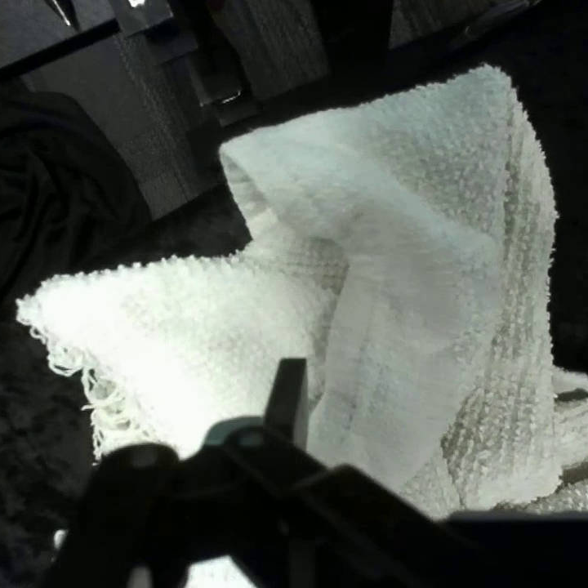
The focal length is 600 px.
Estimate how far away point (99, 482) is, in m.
0.100
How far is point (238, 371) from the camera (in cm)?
21.1
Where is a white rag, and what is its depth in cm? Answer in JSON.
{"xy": [381, 284], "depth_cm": 19.8}
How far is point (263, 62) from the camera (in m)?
1.114
